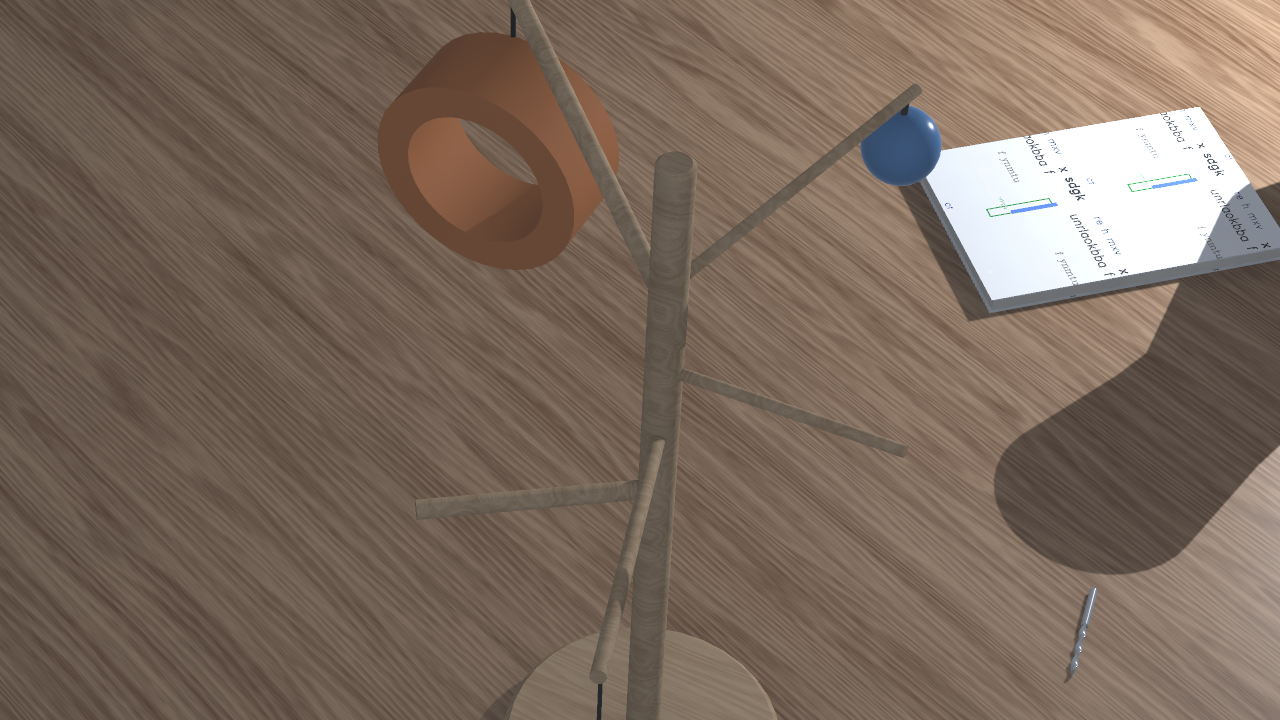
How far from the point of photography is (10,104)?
5.937ft

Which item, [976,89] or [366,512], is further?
[976,89]

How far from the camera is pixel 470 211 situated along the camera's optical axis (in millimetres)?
1322

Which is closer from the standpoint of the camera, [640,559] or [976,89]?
[640,559]

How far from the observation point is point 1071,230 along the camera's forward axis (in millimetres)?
1740

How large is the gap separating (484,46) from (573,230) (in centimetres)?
10.0

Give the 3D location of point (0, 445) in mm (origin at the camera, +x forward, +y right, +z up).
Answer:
(1590, -391, -52)

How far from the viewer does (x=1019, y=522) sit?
5.169 feet

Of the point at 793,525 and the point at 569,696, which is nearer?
the point at 569,696

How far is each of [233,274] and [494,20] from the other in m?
0.315

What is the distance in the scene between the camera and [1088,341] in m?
1.685

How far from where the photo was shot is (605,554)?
1547 millimetres

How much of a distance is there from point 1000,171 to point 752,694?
48.4 cm

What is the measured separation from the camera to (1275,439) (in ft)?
5.349

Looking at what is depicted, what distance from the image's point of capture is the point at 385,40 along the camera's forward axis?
187.2cm

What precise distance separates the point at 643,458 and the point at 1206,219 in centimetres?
63.2

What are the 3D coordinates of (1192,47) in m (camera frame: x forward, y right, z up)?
(1.899, 0.403, 0.228)

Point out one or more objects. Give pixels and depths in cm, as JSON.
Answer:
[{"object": "ball", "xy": [903, 148], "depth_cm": 126.1}]
